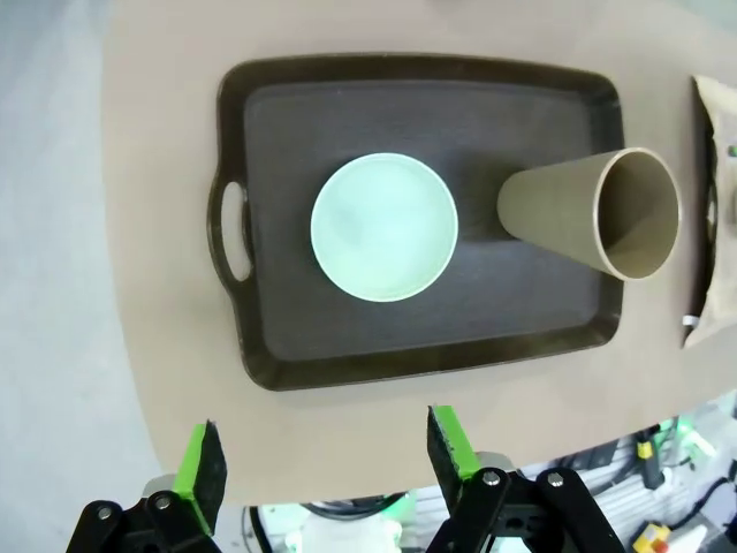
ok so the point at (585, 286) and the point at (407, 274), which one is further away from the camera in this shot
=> the point at (585, 286)
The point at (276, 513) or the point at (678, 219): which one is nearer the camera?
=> the point at (678, 219)
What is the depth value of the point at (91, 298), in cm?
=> 119.2cm
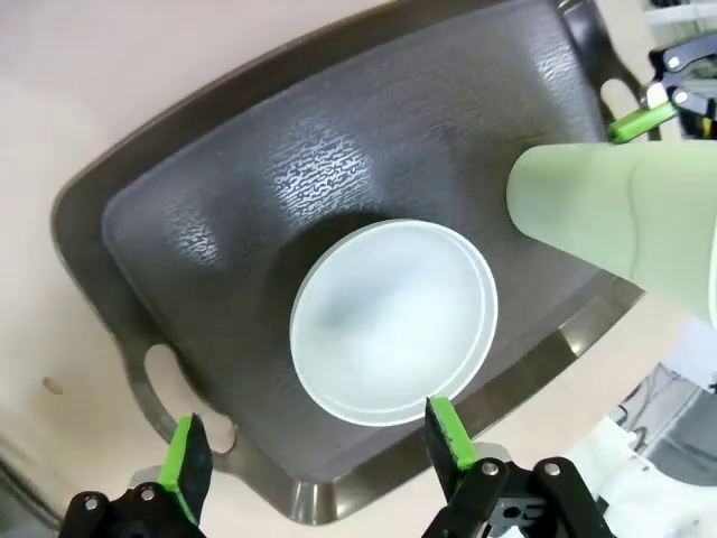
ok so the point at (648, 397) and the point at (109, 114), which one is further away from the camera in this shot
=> the point at (648, 397)
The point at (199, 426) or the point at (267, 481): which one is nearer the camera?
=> the point at (199, 426)
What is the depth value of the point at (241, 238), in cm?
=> 22.3cm
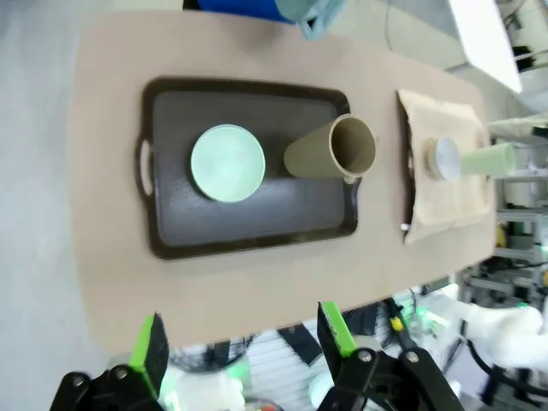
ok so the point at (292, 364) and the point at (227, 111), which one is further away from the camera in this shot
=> the point at (292, 364)
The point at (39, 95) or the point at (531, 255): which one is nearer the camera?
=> the point at (39, 95)
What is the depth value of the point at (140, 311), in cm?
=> 46.5cm
